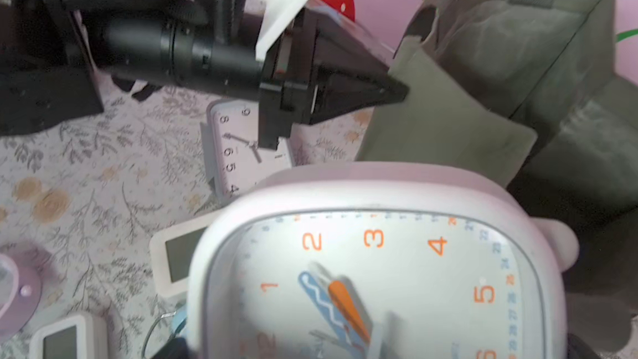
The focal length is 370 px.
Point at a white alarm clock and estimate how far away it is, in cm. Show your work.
Position in the image: (375, 302)
Opposite edges: (188, 325), (565, 325)
Span in pixels = 565 - 188 = 377 px
Physical span ~ 8.7 cm
Depth = focal length * physical span / span in pixels = 370 * 8.7 / 377 = 8.5 cm
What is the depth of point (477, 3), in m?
0.327
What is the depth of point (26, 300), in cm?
38.1
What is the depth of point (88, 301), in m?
0.403
